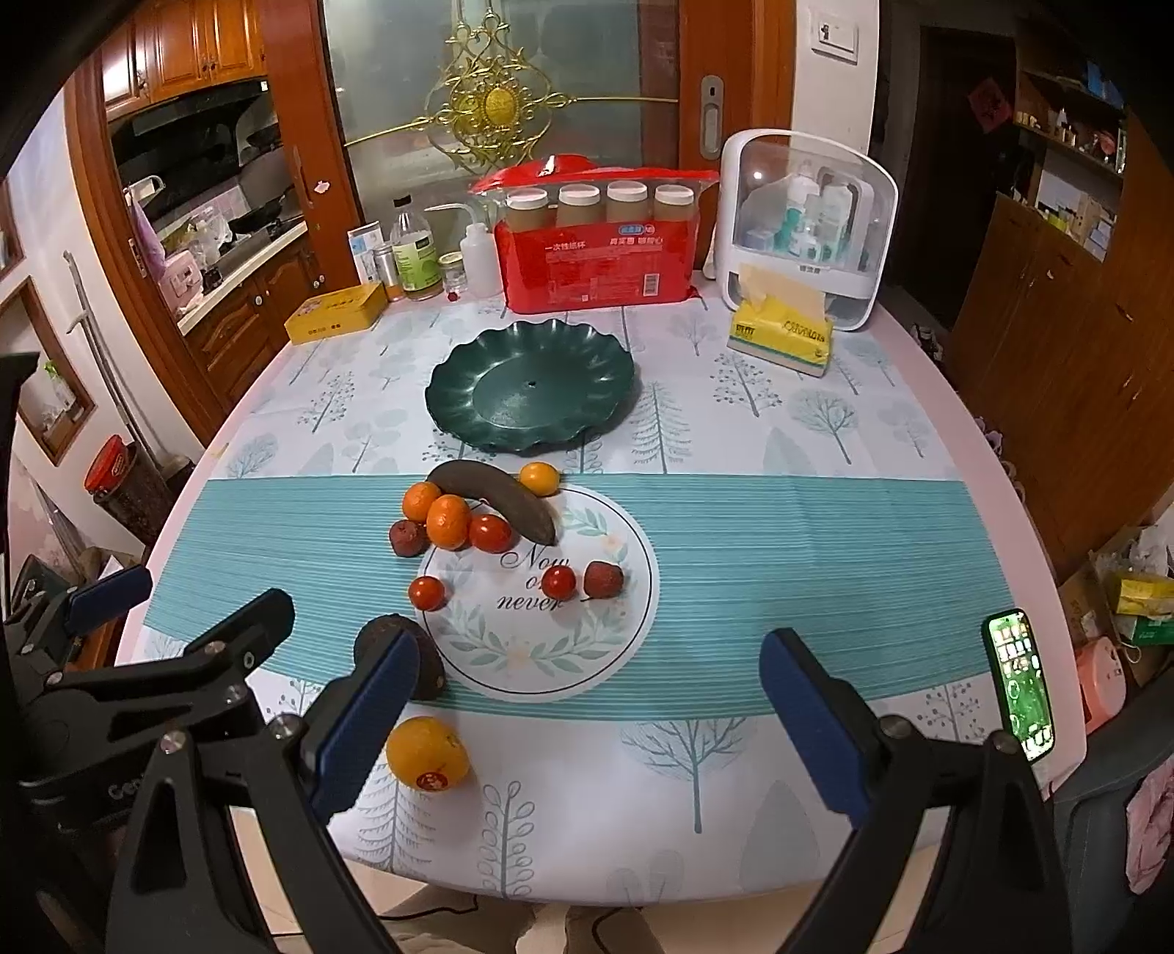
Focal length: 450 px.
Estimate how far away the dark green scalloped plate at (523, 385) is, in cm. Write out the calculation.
Physical size ≈ 24.2 cm
Edges: (427, 407), (632, 360)
Size in the image = √((632 - 427)² + (407 - 360)²) = 210 px
Depth = focal length × physical size / size in the image = 450 × 24.2 / 210 = 51.9 cm
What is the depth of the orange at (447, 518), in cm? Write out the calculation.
Physical size ≈ 4.6 cm
Edges: (443, 548), (451, 495)
Size in the image = √((451 - 443)² + (548 - 495)²) = 54 px
Depth = focal length × physical size / size in the image = 450 × 4.6 / 54 = 38.3 cm
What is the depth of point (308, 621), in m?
0.341
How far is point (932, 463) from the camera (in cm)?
42.2
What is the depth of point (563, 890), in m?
0.215
